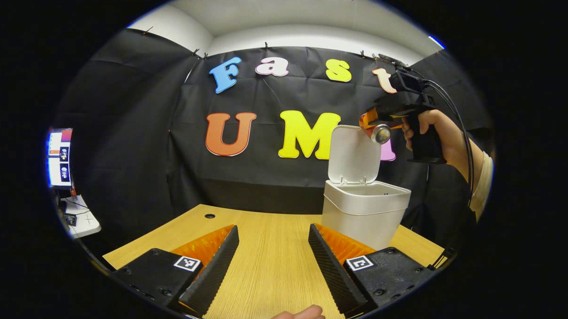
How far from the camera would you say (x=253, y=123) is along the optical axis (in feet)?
2.424

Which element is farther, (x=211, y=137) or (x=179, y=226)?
(x=211, y=137)

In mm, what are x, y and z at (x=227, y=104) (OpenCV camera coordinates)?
(-306, -352, 738)

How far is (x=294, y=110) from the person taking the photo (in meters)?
0.742

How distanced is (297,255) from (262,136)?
606 mm

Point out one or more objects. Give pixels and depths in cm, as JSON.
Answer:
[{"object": "table", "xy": [269, 256], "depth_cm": 35.4}, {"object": "bin", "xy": [365, 213], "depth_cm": 25.0}]

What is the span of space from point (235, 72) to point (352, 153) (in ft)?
2.764

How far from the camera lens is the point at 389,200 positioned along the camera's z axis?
0.246m

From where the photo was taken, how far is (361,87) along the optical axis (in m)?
0.750

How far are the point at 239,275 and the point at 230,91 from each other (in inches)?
36.67

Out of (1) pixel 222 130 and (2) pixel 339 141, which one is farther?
(1) pixel 222 130

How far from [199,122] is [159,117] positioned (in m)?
0.254

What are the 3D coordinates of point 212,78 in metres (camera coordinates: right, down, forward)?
(-0.436, -0.579, 0.732)

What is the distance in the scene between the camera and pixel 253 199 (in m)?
0.718

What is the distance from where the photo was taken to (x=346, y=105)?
2.449 ft

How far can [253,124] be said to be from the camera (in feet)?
2.423

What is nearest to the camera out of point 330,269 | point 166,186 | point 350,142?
point 330,269

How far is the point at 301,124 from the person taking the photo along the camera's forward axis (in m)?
0.735
